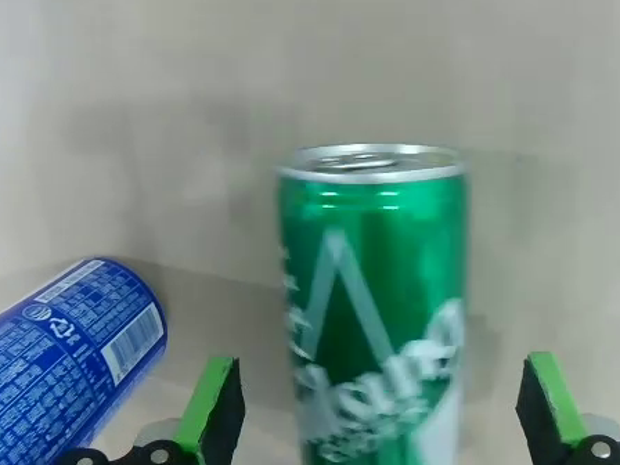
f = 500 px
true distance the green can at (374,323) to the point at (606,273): 9.8 centimeters
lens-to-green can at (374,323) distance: 10.5 centimeters
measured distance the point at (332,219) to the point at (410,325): 2.9 centimeters
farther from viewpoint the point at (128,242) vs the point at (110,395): the point at (128,242)
